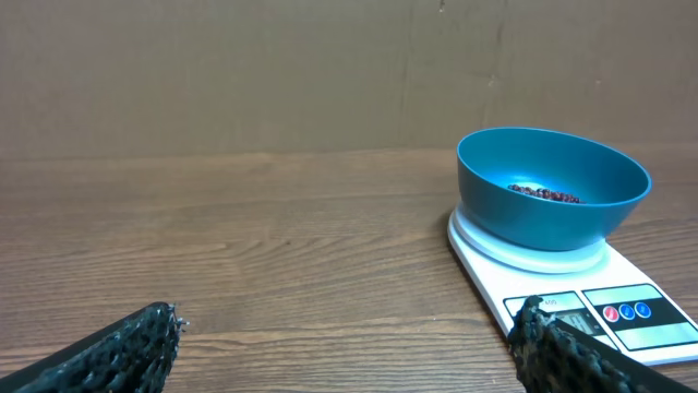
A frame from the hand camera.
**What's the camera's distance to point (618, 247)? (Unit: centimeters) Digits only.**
38.2

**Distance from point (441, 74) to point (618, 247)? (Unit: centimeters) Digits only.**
34.9

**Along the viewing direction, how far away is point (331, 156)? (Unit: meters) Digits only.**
0.587

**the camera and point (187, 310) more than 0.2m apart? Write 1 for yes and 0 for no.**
1

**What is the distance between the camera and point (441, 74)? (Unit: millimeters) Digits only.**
572

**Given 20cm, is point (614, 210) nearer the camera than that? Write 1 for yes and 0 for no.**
0

